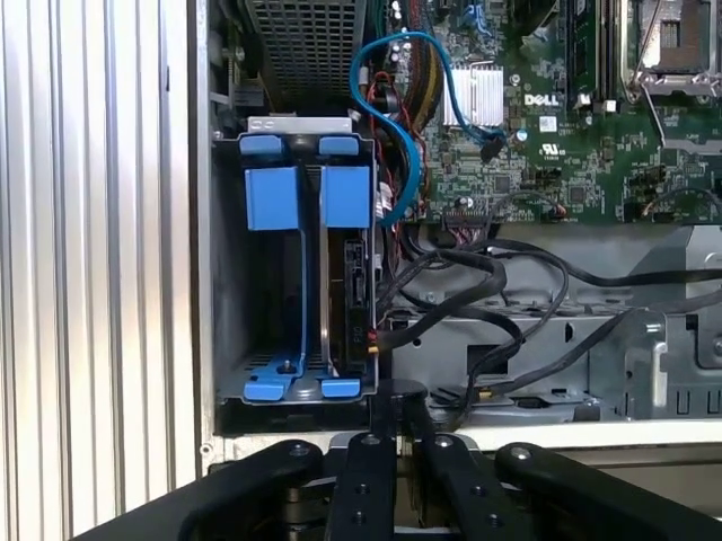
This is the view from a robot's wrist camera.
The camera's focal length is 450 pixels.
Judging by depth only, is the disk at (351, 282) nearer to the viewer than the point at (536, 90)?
Yes.
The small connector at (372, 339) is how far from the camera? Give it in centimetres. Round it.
~19 centimetres.
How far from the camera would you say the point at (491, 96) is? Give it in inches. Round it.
~13 inches.
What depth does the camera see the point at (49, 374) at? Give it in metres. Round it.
~0.33 metres.
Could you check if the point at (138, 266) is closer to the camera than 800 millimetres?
Yes.
